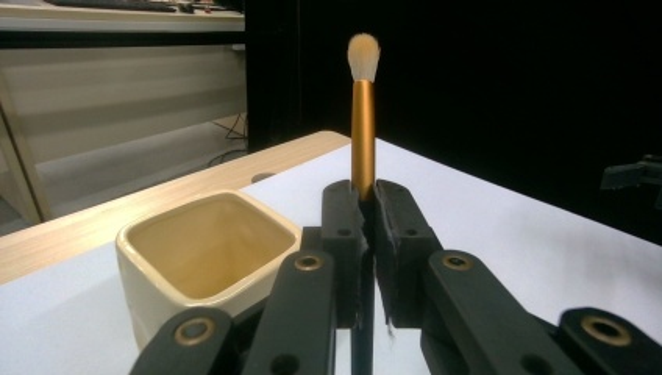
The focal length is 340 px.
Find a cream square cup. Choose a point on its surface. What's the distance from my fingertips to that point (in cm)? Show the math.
Where the fingertips would meet: pixel (362, 207), depth ≈ 11.2 cm
Cream square cup: pixel (203, 250), depth ≈ 23.2 cm
Forward = object depth - fingertip depth = 23.2 - 11.2 = 12.0 cm
Right of the fingertips ≈ -9.8 cm
Down from the fingertips ≈ 3.7 cm
Distance = √(forward² + right² + down²) = √(12.0² + (-9.8)² + 3.7²) = 15.9 cm
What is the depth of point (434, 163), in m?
0.589
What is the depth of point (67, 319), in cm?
24.6
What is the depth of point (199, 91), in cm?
157.5
